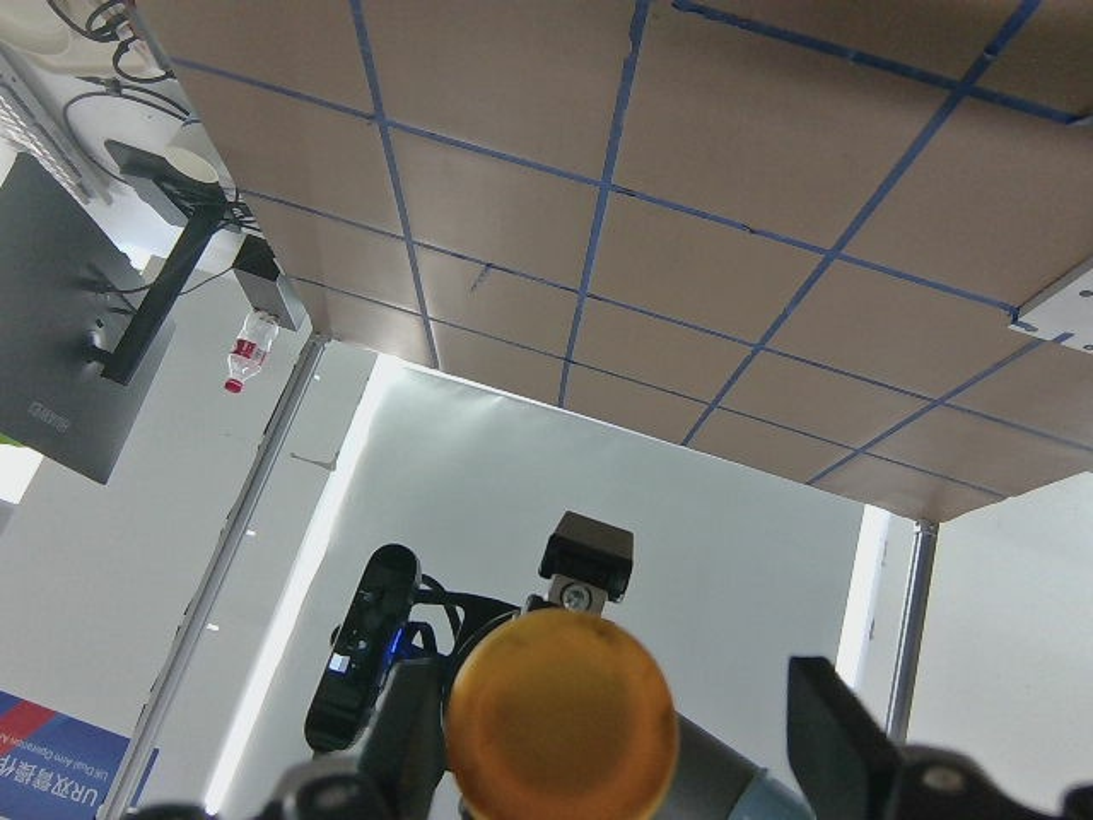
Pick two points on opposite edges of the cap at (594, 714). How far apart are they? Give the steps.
Physical size: about 4.4 cm
Opposite edges: (446, 714), (675, 714)
Apparent size = 675 - 446 = 229 px
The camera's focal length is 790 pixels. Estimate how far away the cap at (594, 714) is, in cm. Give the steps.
Depth = focal length * physical size / apparent size = 790 * 4.4 / 229 = 15.2 cm
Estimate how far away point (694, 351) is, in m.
1.101
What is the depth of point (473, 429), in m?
2.386
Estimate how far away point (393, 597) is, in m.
0.355
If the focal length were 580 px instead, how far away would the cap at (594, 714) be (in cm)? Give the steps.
Depth = focal length * physical size / apparent size = 580 * 4.4 / 229 = 11.1 cm
